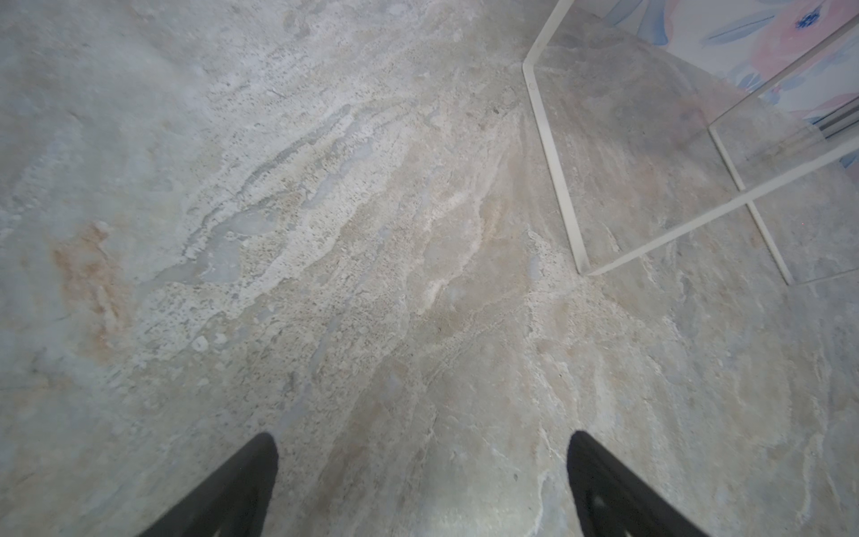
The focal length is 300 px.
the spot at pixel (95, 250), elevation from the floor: 0.0 cm
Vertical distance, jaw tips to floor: 5.6 cm
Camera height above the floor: 15.7 cm
